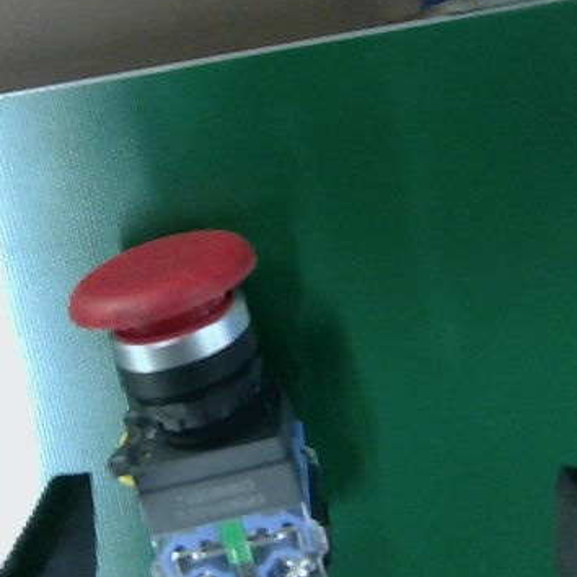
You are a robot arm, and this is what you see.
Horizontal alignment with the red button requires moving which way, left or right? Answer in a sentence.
Horizontally, the red button is offset from the gripper to the left.

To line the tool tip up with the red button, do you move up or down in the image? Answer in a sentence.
To point right at the red button, the image-frame shift for the gripper is up.

